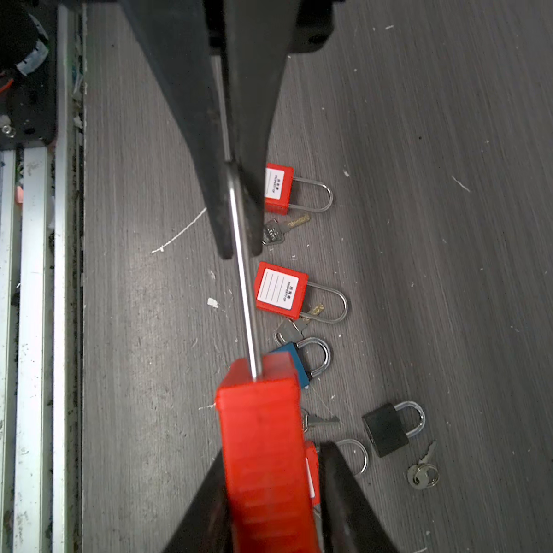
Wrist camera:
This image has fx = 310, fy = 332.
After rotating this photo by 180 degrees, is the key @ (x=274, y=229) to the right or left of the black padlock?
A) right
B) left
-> A) right
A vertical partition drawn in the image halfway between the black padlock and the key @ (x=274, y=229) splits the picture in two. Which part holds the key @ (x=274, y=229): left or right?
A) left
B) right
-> A) left
